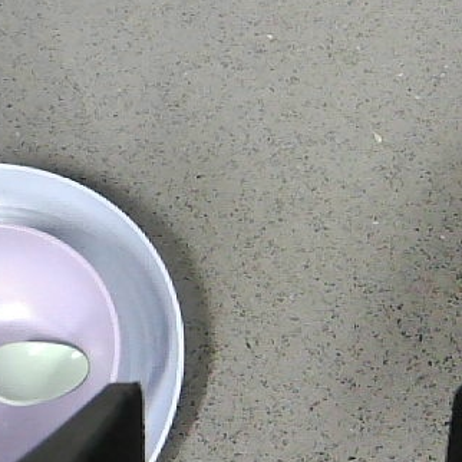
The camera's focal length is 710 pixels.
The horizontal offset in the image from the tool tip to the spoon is 0.137 meters left.
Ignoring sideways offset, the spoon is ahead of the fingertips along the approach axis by 0.215 meters.
